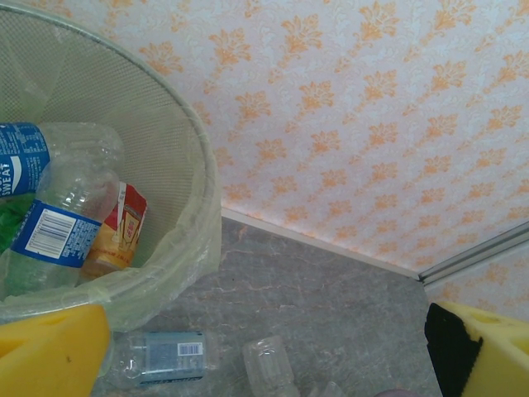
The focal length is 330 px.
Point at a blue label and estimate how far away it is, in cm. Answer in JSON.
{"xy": [58, 236], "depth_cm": 25.3}
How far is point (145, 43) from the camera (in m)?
0.418
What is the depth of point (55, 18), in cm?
28.1
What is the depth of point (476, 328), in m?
0.072
